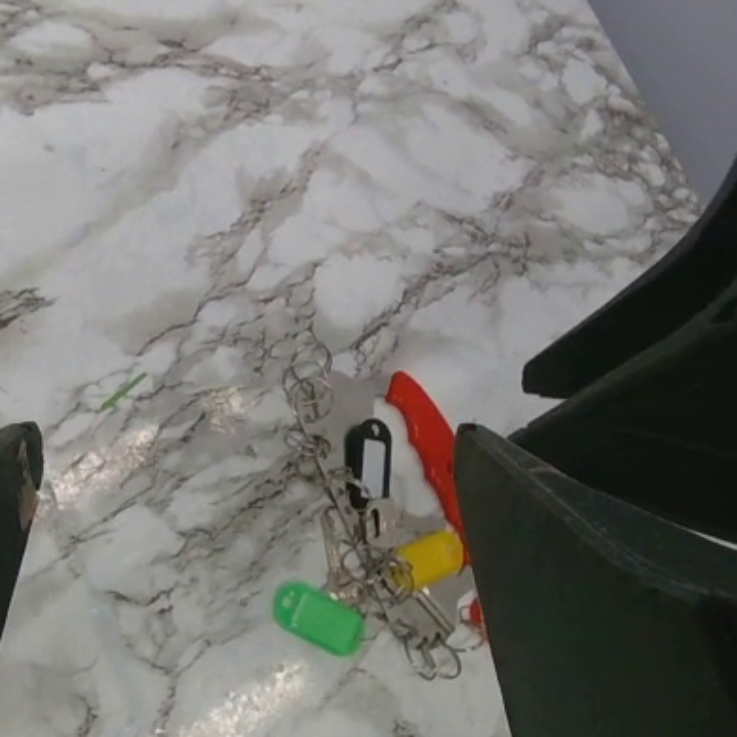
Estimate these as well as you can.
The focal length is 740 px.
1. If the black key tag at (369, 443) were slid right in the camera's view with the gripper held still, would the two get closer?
no
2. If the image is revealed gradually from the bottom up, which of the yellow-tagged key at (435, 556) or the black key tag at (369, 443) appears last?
the black key tag
